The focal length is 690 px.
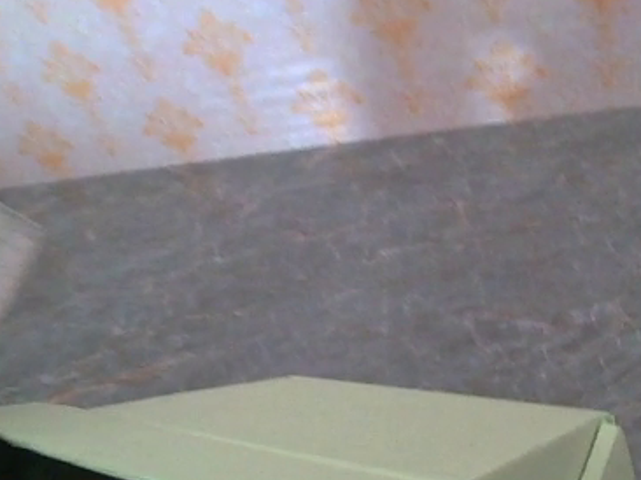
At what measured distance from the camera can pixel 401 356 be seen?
0.349 metres

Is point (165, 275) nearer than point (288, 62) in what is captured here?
Yes

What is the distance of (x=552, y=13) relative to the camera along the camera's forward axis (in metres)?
0.457

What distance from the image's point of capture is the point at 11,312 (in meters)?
0.508

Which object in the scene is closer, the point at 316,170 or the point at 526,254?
the point at 526,254

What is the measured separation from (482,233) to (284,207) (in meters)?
0.161

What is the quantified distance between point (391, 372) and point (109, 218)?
328mm

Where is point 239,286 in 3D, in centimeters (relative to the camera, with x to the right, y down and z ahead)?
(-5.1, 3.0, 44.6)

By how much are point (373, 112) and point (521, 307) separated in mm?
243

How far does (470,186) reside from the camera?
457 mm

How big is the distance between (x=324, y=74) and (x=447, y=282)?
8.85 inches

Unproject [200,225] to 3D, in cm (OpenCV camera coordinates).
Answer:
(-8.9, -1.1, 52.7)

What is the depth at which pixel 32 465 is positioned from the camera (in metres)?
0.192

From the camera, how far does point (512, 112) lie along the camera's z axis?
1.666 feet

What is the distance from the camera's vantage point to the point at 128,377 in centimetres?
40.6

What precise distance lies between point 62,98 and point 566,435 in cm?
55.4

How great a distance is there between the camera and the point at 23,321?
493 millimetres

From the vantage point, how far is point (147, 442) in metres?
0.177

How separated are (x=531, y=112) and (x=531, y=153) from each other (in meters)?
0.052

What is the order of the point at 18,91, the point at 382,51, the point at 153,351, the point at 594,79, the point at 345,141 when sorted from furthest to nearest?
the point at 18,91 → the point at 345,141 → the point at 382,51 → the point at 594,79 → the point at 153,351

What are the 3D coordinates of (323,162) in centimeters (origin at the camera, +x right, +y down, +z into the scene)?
(0.3, -6.2, 55.0)

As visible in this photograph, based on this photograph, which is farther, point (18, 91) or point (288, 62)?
point (18, 91)

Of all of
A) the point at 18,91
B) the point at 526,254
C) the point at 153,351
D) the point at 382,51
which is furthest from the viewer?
the point at 18,91
